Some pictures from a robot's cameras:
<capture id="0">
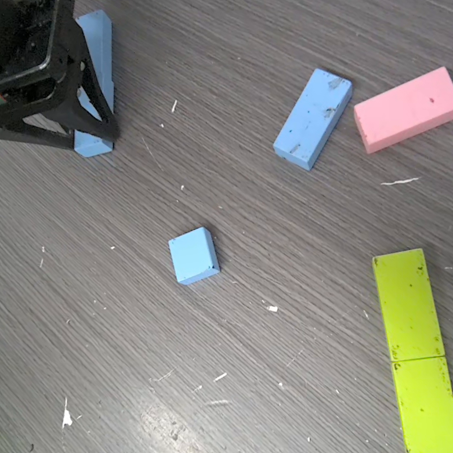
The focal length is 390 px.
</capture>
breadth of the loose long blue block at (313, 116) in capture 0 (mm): 32
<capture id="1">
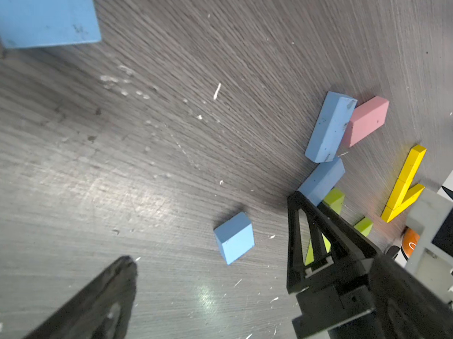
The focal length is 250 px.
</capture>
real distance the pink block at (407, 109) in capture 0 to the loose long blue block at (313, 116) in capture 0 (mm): 61
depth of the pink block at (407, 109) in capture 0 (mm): 250
